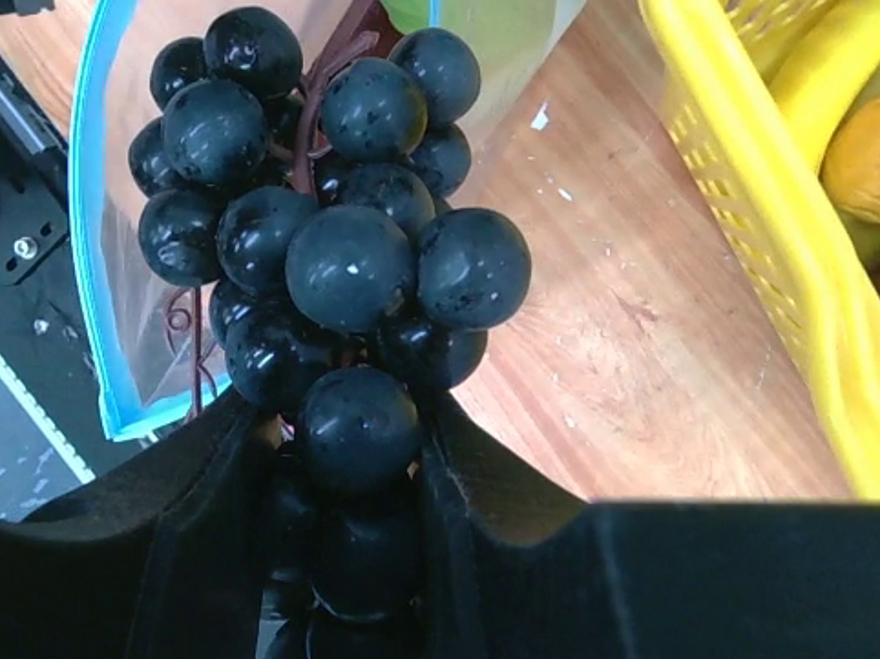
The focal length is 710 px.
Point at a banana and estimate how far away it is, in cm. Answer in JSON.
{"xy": [846, 28], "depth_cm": 30.8}
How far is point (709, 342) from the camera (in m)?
0.374
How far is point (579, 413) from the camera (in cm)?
39.4
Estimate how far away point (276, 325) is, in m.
0.114
